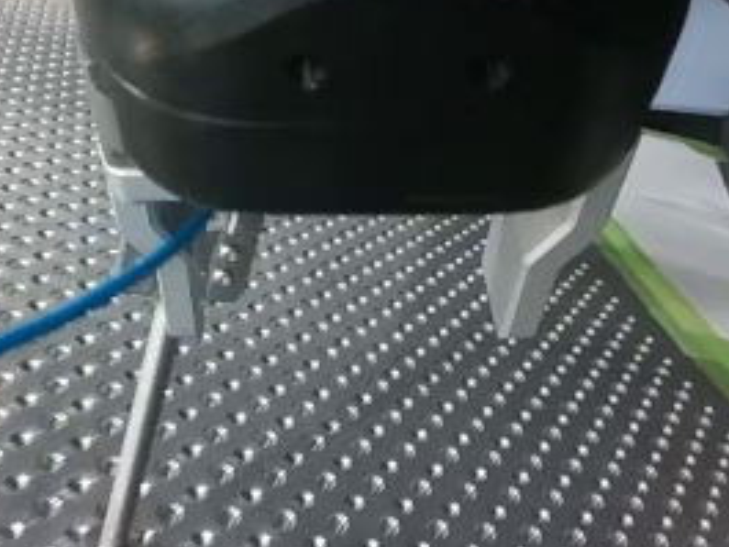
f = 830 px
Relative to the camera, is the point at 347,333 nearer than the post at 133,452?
No

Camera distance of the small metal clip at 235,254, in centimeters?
19.7 centimeters

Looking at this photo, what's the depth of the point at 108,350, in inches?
13.2 inches

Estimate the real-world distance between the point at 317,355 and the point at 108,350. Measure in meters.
0.095 meters

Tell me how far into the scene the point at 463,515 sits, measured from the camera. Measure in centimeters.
32.3 centimeters

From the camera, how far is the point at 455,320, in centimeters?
45.1 centimeters

